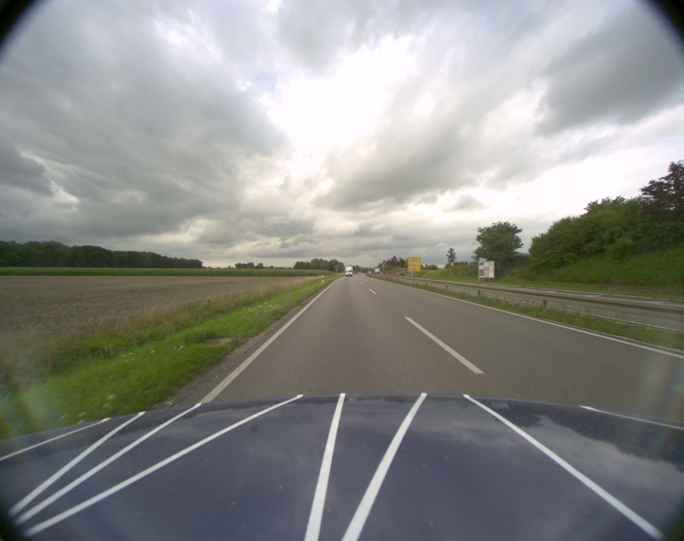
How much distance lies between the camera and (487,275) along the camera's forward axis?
3804 cm

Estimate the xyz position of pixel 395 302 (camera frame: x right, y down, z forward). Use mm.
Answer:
(2616, 1452, 12010)

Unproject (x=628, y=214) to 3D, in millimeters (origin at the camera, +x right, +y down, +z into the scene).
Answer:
(29513, -6027, 24835)

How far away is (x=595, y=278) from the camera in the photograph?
23.7 meters

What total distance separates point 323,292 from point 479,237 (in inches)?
1311

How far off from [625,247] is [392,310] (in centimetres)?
2943

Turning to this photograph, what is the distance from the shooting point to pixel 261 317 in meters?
8.27

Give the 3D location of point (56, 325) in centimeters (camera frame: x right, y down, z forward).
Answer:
(-777, 140, 650)

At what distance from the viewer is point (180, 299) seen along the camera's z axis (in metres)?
11.6

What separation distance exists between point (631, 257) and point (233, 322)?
114 ft

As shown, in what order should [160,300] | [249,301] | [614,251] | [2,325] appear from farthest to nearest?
1. [614,251]
2. [249,301]
3. [160,300]
4. [2,325]

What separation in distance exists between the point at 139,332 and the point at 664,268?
3476 cm

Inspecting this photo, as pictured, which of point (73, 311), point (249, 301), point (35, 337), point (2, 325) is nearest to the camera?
point (35, 337)

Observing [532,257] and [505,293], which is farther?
[532,257]

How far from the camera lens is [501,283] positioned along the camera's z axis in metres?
33.3

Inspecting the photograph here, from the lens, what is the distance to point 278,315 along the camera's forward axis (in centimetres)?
857

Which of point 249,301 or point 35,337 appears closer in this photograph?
point 35,337

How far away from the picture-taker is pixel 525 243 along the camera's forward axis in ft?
131

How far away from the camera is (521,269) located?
36.0 meters

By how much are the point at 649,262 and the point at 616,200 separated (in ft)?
51.0

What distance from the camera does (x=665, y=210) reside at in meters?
21.0

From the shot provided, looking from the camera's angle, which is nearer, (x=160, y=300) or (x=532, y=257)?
(x=160, y=300)

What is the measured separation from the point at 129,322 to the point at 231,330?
3194 mm
